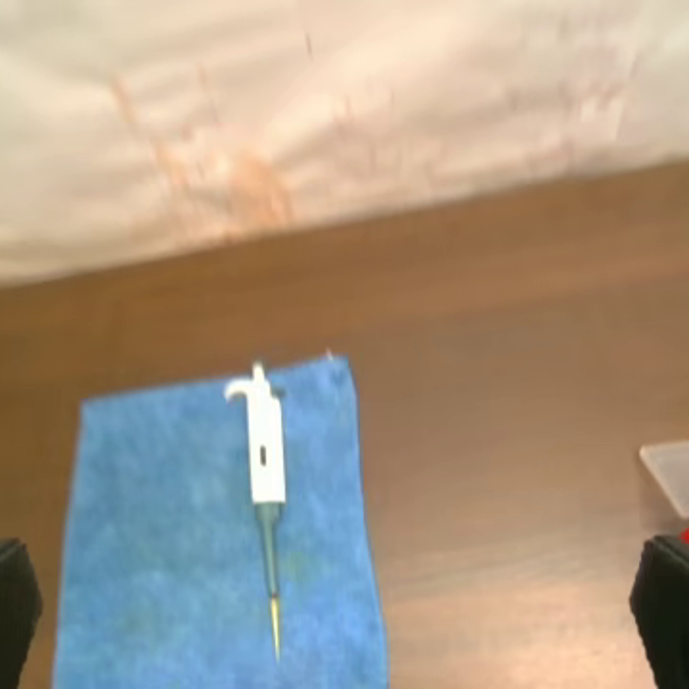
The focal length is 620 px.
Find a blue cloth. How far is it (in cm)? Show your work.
Position in the image: (165, 600)
Edges: (67, 523), (364, 523)
Size in the image = 364 - 67 = 297 px
Actual size ≈ 28.8 cm
Distance = focal length * actual size / size in the image = 620 * 28.8 / 297 = 60.1 cm
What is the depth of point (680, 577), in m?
0.08
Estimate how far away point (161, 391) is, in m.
0.66
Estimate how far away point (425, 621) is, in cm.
51.4
